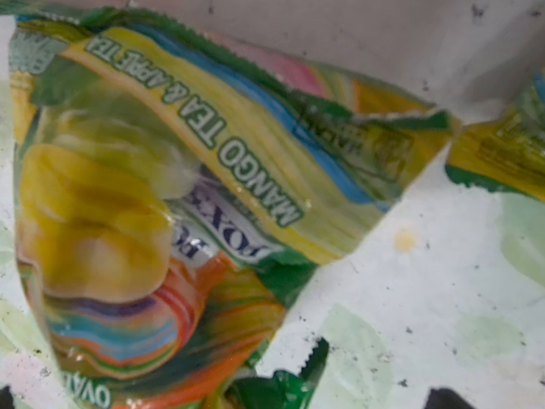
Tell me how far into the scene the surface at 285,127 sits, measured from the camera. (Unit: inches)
Its depth is about 3.2 in.
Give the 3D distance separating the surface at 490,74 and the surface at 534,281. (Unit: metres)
Estimated: 0.068 m.
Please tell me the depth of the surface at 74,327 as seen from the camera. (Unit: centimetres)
About 9.3 cm from the camera.
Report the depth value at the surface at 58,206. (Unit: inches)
3.4 in, roughly.
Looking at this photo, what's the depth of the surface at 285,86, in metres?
About 0.082 m.
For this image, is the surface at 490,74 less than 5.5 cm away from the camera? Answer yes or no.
No.
